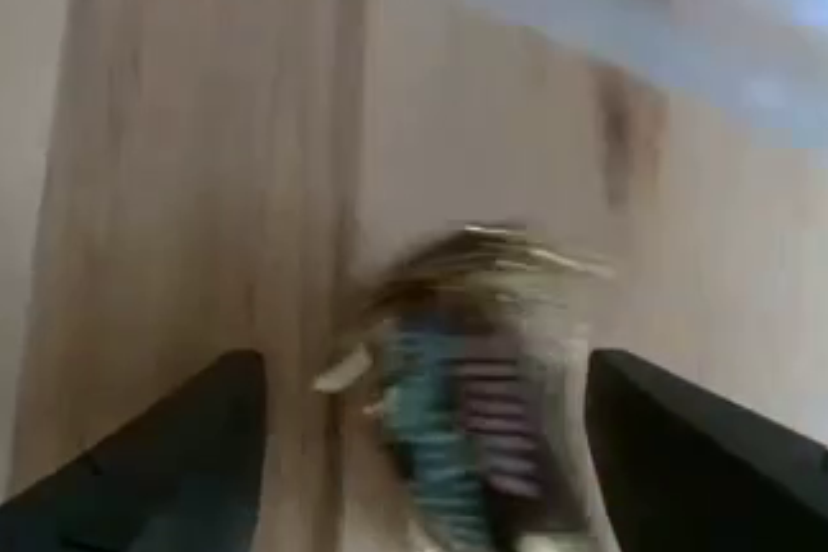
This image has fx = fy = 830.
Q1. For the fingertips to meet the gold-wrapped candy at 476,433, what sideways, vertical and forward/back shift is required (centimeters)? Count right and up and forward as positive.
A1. [+0.4, -0.3, -0.7]

